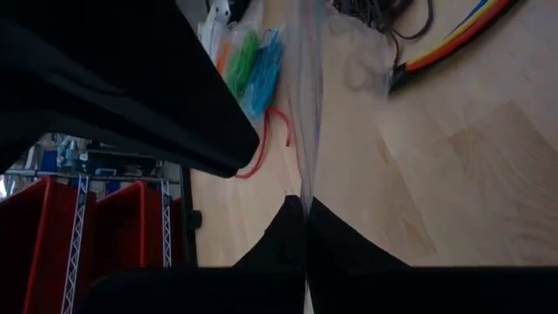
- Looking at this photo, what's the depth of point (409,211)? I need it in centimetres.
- about 21.4 centimeters
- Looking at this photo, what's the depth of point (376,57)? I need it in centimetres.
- about 25.6 centimeters
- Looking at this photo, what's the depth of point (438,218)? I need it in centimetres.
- about 19.6 centimeters
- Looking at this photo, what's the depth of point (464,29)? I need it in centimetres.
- about 18.6 centimeters
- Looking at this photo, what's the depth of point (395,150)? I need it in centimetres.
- about 23.0 centimeters
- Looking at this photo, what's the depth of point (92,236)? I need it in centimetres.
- about 111.3 centimeters
